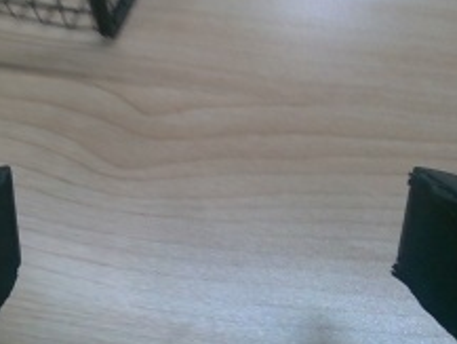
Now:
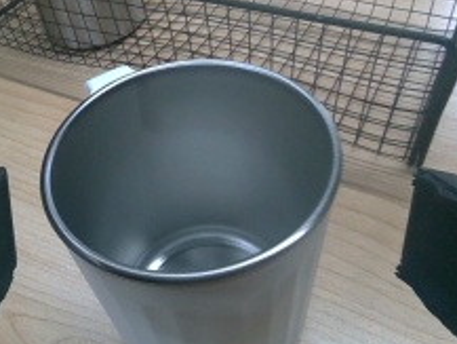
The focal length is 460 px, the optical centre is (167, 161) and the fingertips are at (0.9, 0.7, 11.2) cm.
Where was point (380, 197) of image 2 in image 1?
[65, 78]
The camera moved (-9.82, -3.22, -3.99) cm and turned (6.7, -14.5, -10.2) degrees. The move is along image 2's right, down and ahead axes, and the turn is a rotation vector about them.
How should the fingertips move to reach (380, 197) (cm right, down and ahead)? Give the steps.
In image 1: (65, 78)
Lens distortion: small
With the camera's turn undone = (65, 78) rotated by (-6.7, 14.5, 10.2) degrees = (194, 128)
Disparity in x = 194 - 380 = -186 px
Pixels from centre = 194 - 167 = 27 px
Depth = (focal length * move right - pixels from centre * move ahead) / disparity = (460 * (-9.82) - 27 * (-3.99)) / (-186) = (-4517.2 - (-107.73)) / (-186) = -4409.47 / (-186) = 23.7 cm
Right of the camera = (x - centre x) * depth / focal length = (380 - 167) * 23.7 / 460 = 11.0 cm
Down from the camera = (y - centre y) * depth / focal length = (197 - 161) * 23.7 / 460 = 1.9 cm
From the fingertips = (right, down, depth) - fingertips = (11.0, 1.9, 23.7) - (0.9, 0.7, 11.2) = (10.1, 1.2, 12.5) cm
Between the fingers? no
